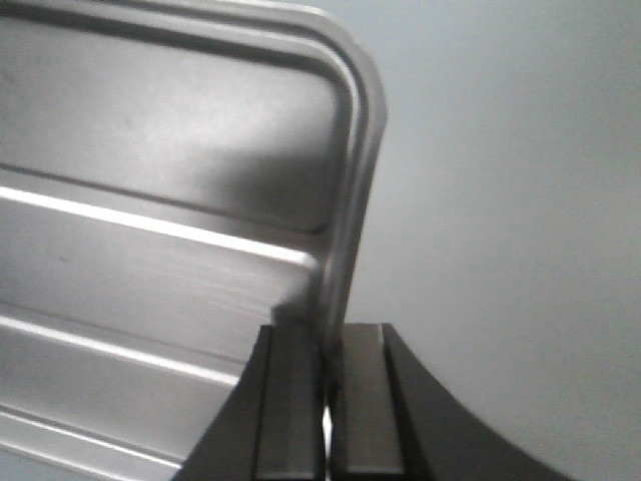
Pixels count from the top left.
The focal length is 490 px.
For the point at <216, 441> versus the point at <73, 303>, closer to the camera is the point at <216, 441>.
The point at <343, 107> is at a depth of 0.11 metres.
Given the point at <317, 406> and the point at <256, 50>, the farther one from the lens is the point at <256, 50>.
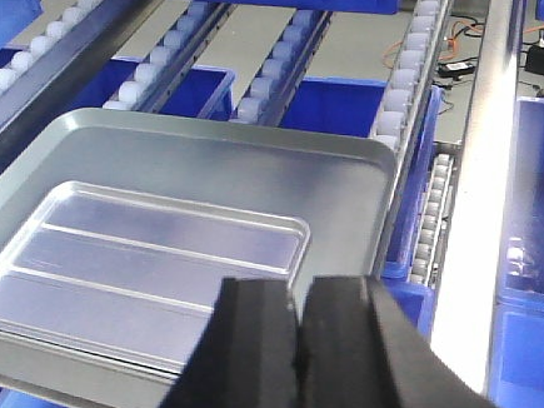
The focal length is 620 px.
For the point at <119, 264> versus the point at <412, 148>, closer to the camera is the point at <119, 264>.
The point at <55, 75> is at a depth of 0.64 metres.
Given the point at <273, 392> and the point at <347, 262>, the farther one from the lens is the point at <347, 262>.
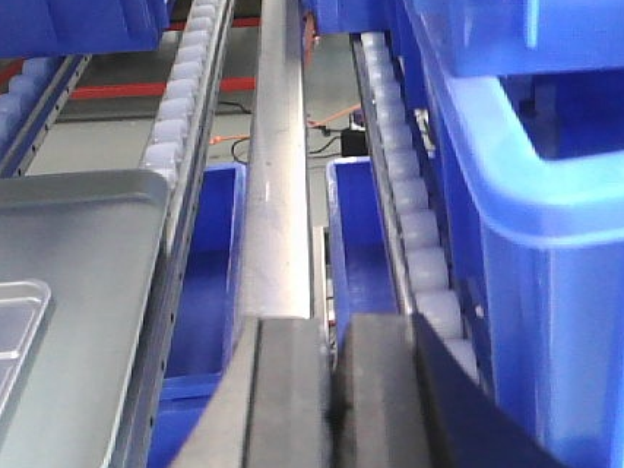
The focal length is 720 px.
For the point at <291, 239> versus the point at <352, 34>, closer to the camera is the point at <291, 239>.
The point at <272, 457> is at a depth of 0.09 metres.
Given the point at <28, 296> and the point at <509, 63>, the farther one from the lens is the point at <28, 296>.
